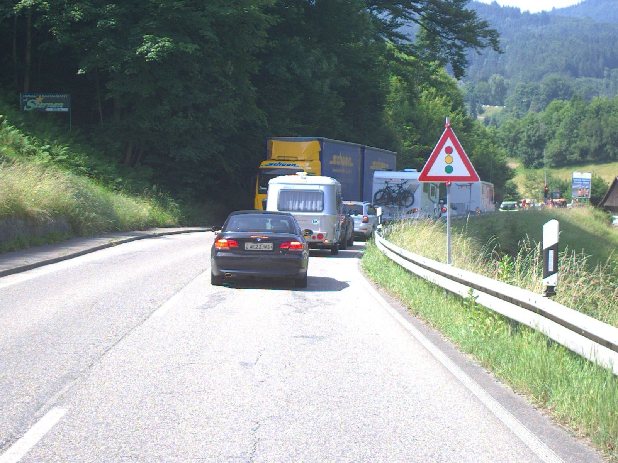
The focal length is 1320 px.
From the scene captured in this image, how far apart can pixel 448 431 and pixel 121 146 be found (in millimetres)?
48268

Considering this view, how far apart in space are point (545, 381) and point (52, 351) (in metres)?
5.39

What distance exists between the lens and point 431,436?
8716mm

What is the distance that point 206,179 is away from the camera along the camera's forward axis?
187 ft

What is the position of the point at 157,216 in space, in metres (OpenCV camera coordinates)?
(-5.71, -0.57, 49.71)

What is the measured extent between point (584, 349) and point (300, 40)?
5311 cm

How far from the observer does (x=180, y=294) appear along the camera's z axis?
849 inches

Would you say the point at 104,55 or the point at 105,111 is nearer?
the point at 104,55

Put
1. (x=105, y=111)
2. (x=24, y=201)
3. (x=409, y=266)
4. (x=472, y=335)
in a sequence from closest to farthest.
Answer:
(x=472, y=335)
(x=409, y=266)
(x=24, y=201)
(x=105, y=111)

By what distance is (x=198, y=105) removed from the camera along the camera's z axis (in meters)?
54.6

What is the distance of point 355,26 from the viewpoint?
67.4m

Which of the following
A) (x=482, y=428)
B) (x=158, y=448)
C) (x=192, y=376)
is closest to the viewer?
(x=158, y=448)

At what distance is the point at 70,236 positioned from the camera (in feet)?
124

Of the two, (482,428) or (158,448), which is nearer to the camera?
(158,448)

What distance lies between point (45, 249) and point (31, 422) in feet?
83.1

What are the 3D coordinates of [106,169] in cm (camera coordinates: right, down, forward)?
(-813, -246, 5301)

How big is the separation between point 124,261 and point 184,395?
70.8ft

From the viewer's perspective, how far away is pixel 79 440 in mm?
8357

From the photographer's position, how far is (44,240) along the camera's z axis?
35.2 meters

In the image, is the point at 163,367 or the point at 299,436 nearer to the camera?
the point at 299,436

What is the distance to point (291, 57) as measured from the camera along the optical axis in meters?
62.3

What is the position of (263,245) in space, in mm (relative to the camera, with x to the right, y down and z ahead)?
(-791, 248, 22981)

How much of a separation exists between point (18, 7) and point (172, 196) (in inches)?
394
